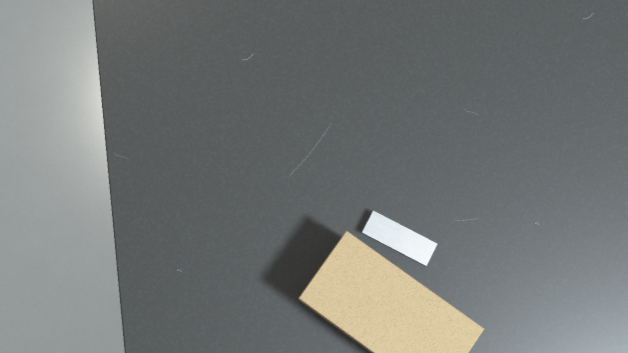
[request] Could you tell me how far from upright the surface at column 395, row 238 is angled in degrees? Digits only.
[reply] 90
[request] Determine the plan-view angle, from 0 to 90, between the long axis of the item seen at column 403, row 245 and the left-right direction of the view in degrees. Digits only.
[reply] 28
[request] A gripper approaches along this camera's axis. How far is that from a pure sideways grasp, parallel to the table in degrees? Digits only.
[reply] 80
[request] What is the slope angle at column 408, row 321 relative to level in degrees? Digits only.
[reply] 0
